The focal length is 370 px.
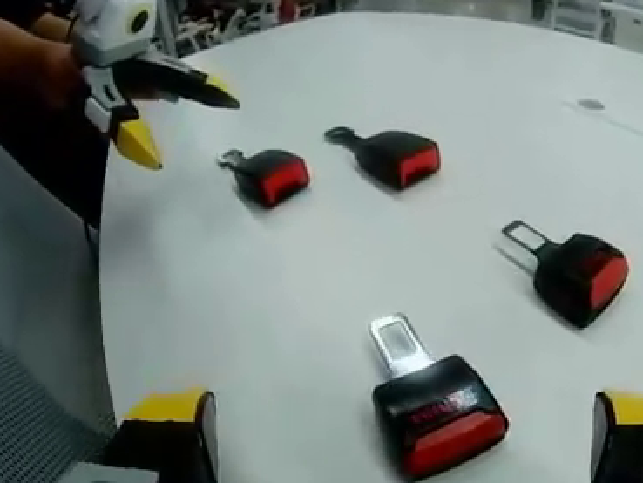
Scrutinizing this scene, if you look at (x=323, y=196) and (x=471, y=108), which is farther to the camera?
(x=471, y=108)

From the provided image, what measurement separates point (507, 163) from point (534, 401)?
0.827 ft

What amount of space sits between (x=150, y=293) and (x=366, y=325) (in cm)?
18.3

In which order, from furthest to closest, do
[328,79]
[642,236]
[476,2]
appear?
[476,2], [328,79], [642,236]

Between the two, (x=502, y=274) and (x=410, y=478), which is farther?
(x=502, y=274)

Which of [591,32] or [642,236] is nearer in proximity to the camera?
[642,236]

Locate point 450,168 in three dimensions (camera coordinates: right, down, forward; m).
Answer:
(0.123, -0.072, 0.336)

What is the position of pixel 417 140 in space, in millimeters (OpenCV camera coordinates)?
(86, -94, 323)

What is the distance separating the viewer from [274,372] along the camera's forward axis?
204 mm

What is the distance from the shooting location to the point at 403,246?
0.264m

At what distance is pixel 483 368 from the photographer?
0.174 m

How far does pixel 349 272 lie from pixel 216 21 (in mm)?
5034

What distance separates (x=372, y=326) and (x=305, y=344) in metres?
0.041

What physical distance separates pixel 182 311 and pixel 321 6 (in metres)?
4.835

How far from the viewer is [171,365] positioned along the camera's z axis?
0.728ft

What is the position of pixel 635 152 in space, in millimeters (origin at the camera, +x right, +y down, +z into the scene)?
(355, -105, 301)

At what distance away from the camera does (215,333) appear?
0.236 m

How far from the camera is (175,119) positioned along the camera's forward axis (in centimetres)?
68.5

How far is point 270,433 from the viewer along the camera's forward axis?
0.571ft

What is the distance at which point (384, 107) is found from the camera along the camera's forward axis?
49.3 cm

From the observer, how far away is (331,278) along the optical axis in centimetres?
25.5

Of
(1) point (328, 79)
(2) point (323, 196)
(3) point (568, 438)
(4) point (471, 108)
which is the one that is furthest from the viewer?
(1) point (328, 79)

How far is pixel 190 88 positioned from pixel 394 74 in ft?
1.369
